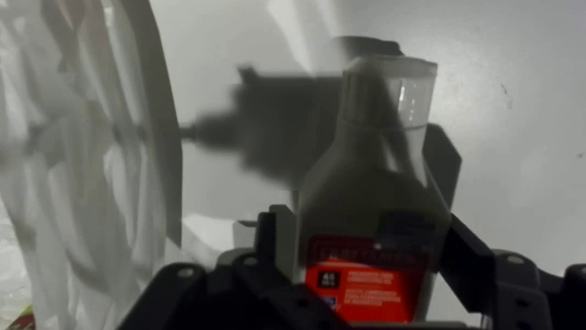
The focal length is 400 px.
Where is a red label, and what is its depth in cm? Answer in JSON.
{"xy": [364, 278], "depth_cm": 14.6}
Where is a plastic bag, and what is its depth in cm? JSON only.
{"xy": [63, 48], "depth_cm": 16.0}
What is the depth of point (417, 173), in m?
0.14
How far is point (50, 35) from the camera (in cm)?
15.7
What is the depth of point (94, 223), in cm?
19.0
